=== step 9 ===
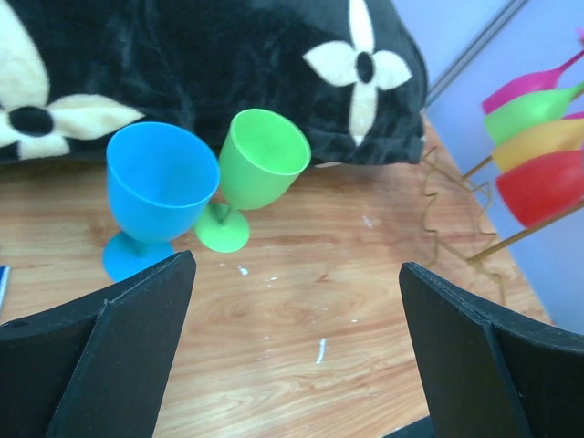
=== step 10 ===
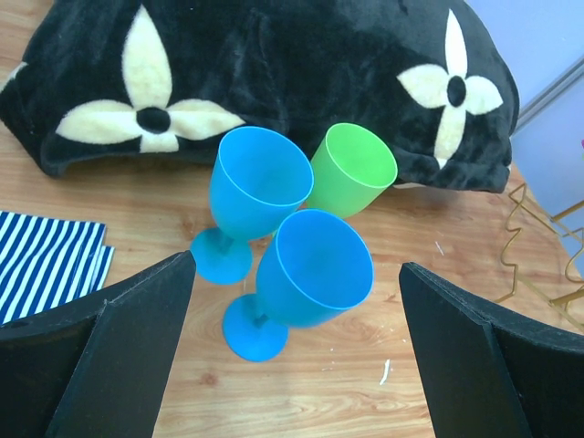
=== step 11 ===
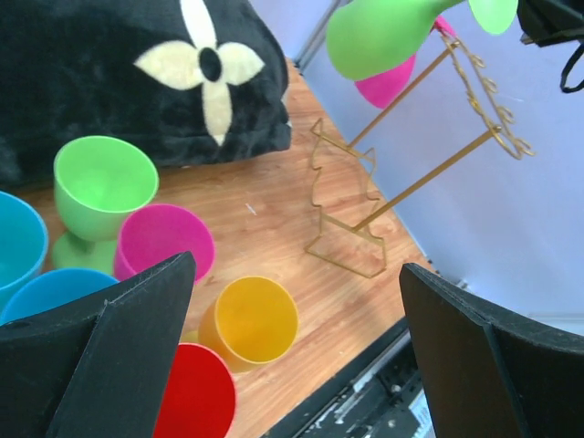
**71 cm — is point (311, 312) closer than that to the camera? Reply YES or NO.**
YES

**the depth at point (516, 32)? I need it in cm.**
~67.4 cm

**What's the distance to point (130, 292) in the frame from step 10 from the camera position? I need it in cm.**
~9.9 cm

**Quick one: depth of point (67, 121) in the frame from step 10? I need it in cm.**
~30.8 cm

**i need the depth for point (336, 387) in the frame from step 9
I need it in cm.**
~42.0 cm

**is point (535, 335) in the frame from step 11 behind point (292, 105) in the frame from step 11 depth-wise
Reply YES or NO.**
NO

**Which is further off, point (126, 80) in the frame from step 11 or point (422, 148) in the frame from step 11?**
point (422, 148) in the frame from step 11

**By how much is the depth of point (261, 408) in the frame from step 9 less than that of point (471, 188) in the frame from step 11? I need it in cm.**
42.9 cm

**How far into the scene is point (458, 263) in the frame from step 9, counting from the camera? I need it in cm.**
~66.5 cm

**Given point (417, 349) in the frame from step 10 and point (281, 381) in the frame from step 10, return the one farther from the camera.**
point (281, 381) in the frame from step 10

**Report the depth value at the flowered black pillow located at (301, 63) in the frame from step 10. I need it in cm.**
~36.8 cm

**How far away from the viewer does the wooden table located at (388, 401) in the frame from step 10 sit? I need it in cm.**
~40.4 cm

